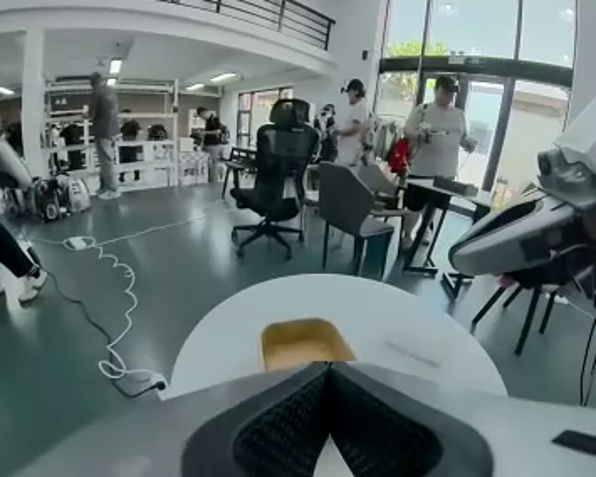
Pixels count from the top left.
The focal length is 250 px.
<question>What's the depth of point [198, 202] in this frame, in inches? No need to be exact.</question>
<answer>129 in</answer>
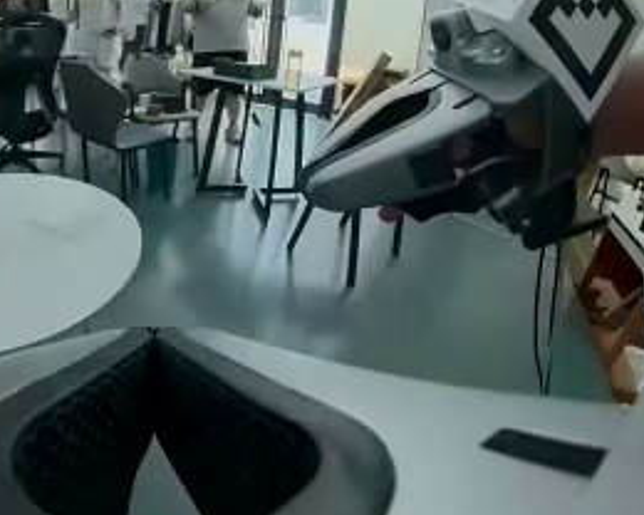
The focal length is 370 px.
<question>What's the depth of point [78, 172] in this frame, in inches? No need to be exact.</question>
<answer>78 in</answer>
